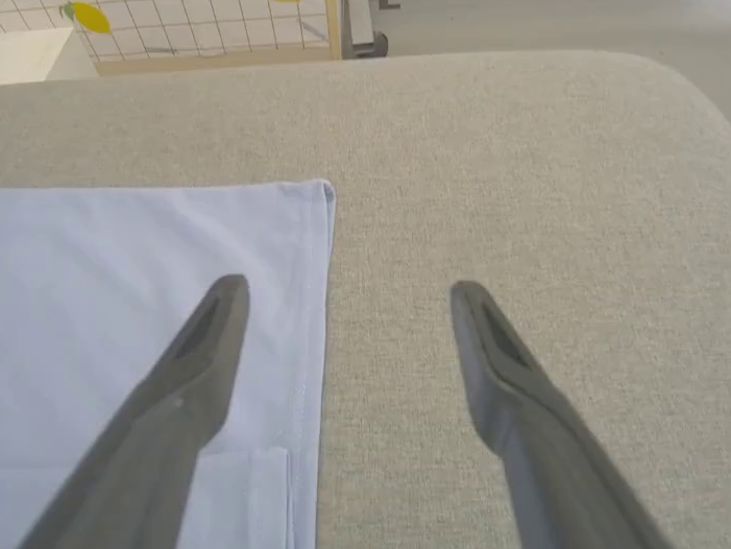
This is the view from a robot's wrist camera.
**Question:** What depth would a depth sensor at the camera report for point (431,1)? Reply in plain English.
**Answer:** 1.100 m or so.

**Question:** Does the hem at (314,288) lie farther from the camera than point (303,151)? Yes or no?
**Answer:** No.

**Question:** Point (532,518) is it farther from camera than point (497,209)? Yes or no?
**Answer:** No.

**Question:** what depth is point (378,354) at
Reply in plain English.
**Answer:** It's about 0.275 m away.

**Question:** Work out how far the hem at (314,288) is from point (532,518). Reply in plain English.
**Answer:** Estimated: 0.227 m.

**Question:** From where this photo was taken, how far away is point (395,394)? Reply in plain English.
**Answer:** 0.265 m, roughly.

